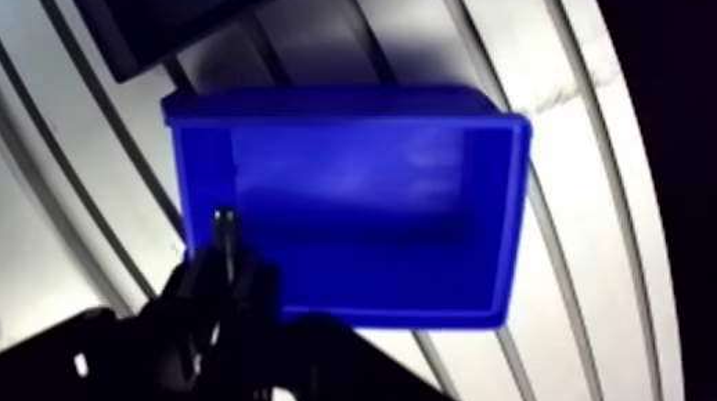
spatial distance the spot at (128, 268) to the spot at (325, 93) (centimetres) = 18.4
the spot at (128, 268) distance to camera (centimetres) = 32.8
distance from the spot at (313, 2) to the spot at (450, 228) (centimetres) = 14.6
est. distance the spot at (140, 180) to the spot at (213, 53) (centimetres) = 9.1
